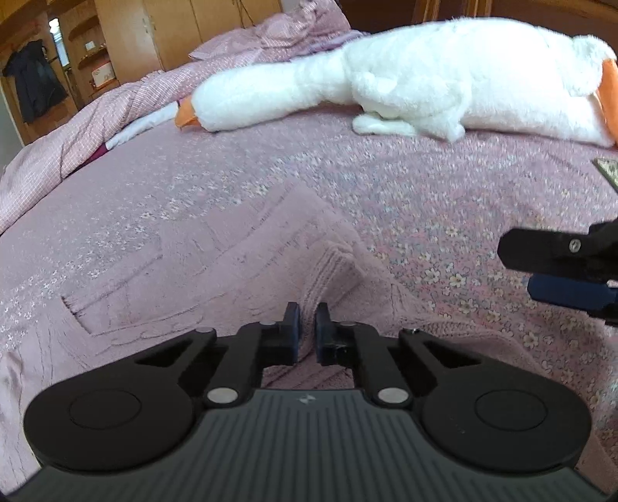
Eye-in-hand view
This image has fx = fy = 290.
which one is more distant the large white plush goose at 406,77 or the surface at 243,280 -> large white plush goose at 406,77
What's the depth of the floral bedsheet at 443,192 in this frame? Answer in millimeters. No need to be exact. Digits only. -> 260
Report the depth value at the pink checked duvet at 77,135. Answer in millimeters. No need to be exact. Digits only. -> 687
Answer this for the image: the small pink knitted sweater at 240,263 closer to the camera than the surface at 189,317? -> no
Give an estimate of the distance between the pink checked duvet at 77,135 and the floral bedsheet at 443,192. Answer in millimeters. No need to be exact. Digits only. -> 1060
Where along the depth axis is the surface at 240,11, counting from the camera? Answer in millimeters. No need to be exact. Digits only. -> 1921
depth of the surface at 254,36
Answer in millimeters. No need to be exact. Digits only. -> 992
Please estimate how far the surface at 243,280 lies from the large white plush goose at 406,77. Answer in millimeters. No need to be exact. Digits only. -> 322
